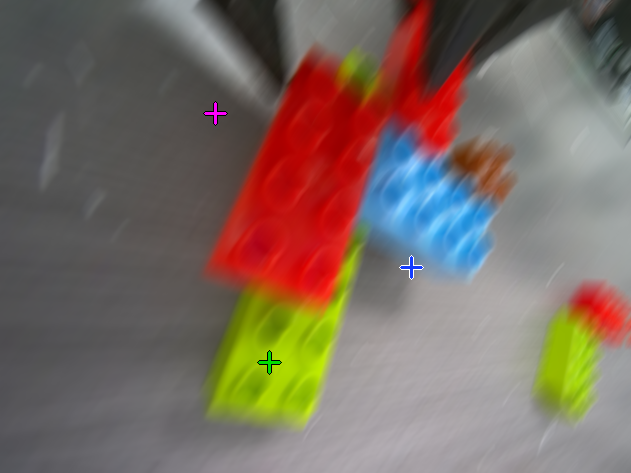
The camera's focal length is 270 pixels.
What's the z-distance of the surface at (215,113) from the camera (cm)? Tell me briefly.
10.5 cm, roughly.
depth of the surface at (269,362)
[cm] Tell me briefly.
8.1 cm, roughly.
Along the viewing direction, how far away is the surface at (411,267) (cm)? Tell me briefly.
It's roughly 13.8 cm from the lens.
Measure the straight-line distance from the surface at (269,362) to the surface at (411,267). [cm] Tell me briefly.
About 8.9 cm apart.
